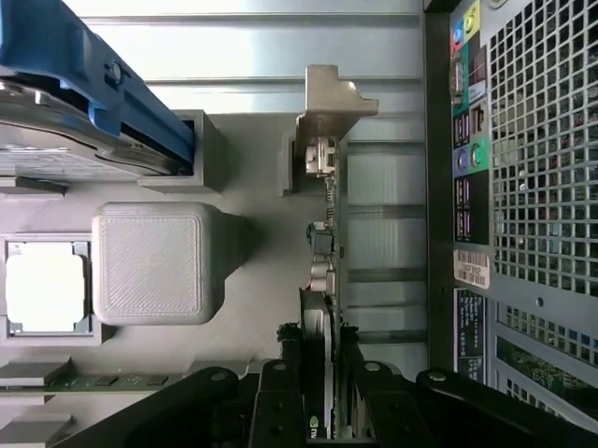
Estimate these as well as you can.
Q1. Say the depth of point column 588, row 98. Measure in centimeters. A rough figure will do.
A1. Around 12 cm

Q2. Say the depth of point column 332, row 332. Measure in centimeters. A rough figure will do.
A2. Around 14 cm

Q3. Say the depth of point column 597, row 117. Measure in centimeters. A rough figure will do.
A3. Around 11 cm

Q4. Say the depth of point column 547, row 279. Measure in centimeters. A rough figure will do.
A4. Around 14 cm

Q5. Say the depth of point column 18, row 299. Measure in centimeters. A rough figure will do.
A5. Around 20 cm

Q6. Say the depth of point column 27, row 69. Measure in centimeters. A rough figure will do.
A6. Around 7 cm

